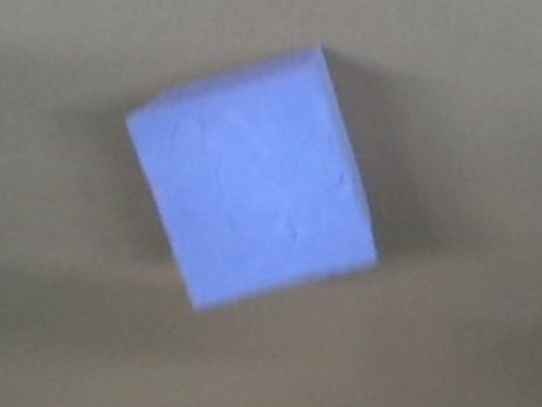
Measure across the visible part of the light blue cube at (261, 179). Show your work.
Real size: about 5.8 cm
Opposite edges: (159, 210), (352, 153)
Size in the image = sqrt((352 - 159)^2 + (210 - 153)^2) = 201 px
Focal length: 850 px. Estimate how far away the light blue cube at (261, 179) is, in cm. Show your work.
Distance from the camera = focal length * real size / size in the image = 850 * 5.8 / 201 = 24.5 cm
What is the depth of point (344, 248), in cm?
24.8
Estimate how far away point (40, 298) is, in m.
0.33
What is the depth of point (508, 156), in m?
0.30
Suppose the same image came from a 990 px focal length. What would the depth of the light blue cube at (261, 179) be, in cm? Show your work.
Distance from the camera = focal length * real size / size in the image = 990 * 5.8 / 201 = 28.6 cm
